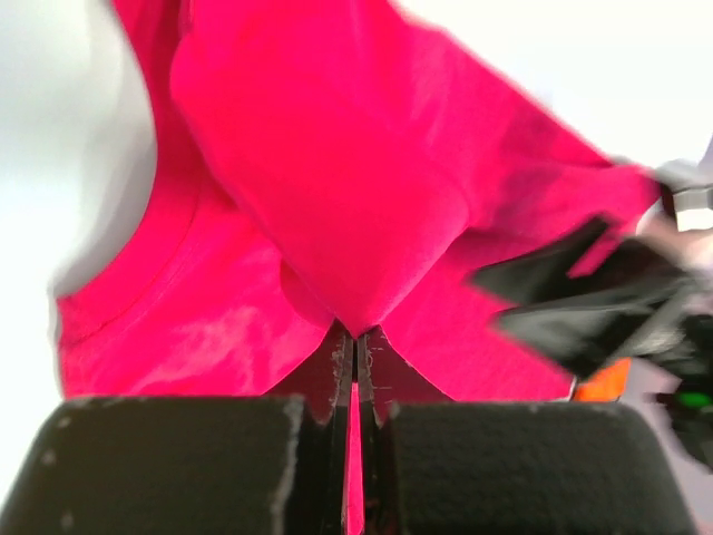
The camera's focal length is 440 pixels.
Looking through the camera, the crimson shirt at (335, 202) is about 16 cm away.
From the lens, the spot at (392, 350) is about 11 cm away.
Judging by eye, the spot at (197, 351) is 23 cm from the camera.
